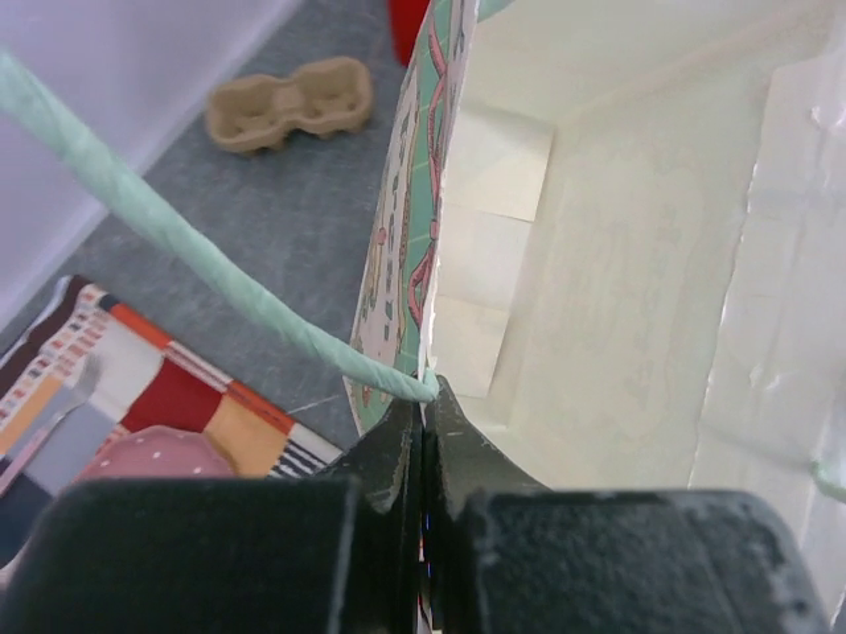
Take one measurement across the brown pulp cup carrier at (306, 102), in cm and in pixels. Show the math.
Real span ≈ 21.5 cm
Endpoints: (207, 124), (371, 89)
Apparent span = sqrt((371 - 207)^2 + (124 - 89)^2) = 168 px
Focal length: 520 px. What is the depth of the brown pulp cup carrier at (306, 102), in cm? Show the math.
Distance from the camera = focal length * real span / apparent span = 520 * 21.5 / 168 = 66.5 cm
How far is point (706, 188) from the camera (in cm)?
21.1
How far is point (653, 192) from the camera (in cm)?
22.3
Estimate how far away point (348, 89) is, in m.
0.693
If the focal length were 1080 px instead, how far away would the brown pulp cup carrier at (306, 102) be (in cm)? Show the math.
Distance from the camera = focal length * real span / apparent span = 1080 * 21.5 / 168 = 138.2 cm
